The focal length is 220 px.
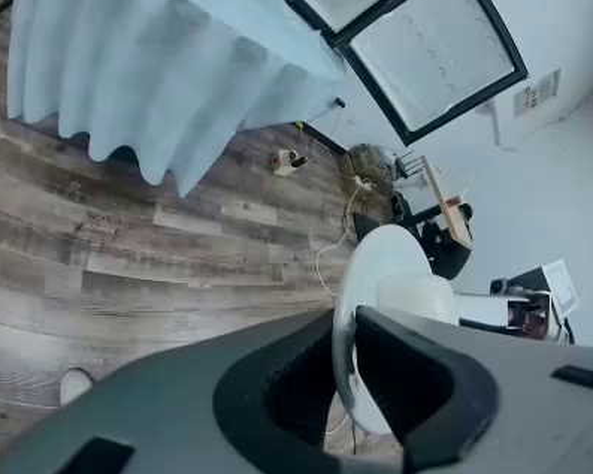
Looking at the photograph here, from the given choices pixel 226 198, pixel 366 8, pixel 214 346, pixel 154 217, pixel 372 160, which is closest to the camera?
pixel 214 346

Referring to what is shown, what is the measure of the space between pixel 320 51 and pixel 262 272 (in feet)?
2.849

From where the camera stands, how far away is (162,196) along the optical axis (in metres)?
0.822

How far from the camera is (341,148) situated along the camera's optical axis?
6.007ft

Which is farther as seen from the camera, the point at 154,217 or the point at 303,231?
the point at 303,231

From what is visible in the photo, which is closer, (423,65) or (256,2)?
(256,2)

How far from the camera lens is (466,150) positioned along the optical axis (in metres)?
1.717

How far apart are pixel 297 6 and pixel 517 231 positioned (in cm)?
251.2

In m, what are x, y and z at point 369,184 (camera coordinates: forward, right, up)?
(1.810, 0.616, 0.440)

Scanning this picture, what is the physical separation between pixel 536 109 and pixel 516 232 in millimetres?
1294

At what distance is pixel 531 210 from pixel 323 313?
103.86 inches

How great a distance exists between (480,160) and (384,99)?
87.37 inches

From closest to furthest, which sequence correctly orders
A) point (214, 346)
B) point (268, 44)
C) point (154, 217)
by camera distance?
point (214, 346) < point (268, 44) < point (154, 217)

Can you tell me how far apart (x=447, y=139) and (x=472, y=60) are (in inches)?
62.55

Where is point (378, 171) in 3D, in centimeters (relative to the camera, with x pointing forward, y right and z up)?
(179.3, 69.9, 56.2)

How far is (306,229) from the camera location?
51.91 inches

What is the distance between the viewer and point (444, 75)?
431 millimetres

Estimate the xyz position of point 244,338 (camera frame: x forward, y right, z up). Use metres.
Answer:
(0.086, -0.020, -0.038)

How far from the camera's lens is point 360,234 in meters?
1.647

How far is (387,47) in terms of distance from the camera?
44.9 cm

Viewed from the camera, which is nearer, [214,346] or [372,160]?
[214,346]

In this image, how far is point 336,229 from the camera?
1.522m

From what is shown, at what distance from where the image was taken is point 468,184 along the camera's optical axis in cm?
195.5
